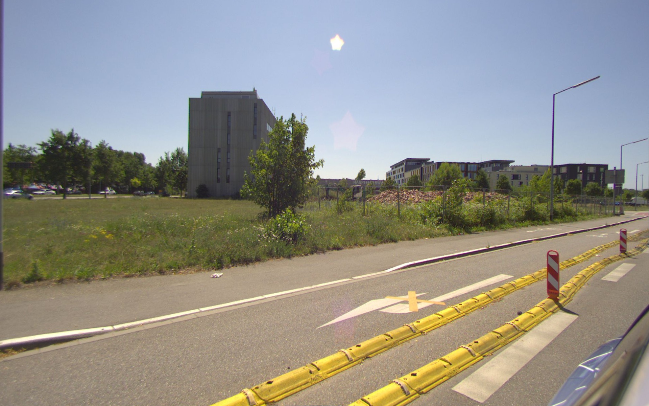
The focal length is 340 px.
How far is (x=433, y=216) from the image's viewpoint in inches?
559

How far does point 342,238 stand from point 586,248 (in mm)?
7951

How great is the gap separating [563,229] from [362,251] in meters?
14.1

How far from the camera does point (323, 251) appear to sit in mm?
8833

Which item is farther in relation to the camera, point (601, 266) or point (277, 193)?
point (277, 193)

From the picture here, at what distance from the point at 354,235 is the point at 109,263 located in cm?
654

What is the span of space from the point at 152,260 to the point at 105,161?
213 ft

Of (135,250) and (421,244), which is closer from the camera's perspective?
(135,250)

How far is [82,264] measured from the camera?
5706 mm

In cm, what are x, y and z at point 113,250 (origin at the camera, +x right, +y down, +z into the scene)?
(-427, 102, 693)

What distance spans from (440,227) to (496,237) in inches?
80.4

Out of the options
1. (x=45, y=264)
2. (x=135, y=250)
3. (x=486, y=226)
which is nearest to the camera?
(x=45, y=264)

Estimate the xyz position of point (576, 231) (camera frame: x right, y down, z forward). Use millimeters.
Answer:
(12945, 1595, 16948)

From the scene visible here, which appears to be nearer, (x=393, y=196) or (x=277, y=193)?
(x=277, y=193)

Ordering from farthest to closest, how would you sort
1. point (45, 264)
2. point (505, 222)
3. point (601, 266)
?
point (505, 222) → point (601, 266) → point (45, 264)

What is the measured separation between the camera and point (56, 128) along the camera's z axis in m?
52.1

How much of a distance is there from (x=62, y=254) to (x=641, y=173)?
8343 cm

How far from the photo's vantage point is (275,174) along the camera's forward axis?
1640 cm

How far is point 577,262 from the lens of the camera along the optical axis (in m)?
8.17

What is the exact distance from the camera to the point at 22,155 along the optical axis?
7336 centimetres

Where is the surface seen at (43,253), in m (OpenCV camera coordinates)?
(-5.53, 1.04, 6.70)

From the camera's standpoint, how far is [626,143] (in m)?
40.9

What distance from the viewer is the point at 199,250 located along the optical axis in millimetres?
7433
